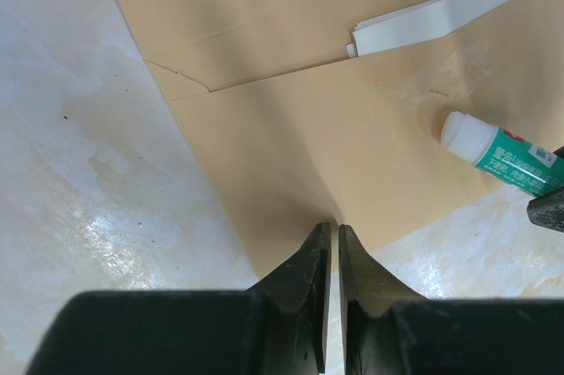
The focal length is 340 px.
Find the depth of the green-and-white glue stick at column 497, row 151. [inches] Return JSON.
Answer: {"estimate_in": 5.5}
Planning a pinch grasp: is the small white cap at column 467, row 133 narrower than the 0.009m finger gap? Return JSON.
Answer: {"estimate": false}
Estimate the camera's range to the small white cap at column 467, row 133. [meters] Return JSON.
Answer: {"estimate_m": 0.142}
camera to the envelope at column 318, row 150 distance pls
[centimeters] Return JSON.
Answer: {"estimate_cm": 14.1}
